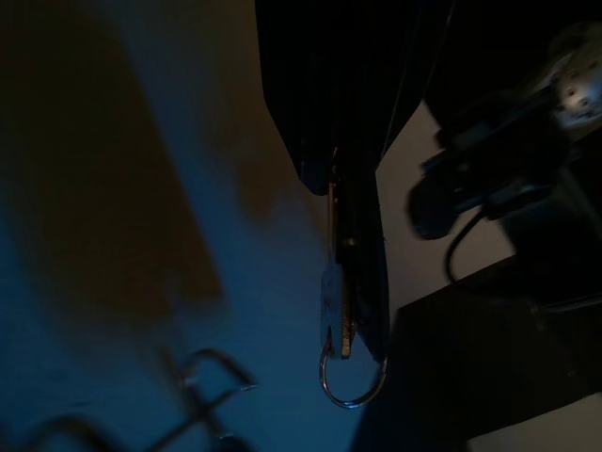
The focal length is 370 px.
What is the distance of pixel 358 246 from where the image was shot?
0.073 metres

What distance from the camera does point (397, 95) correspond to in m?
0.069

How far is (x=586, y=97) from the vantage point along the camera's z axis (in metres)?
0.248

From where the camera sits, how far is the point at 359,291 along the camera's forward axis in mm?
75

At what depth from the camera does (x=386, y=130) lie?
7.3cm
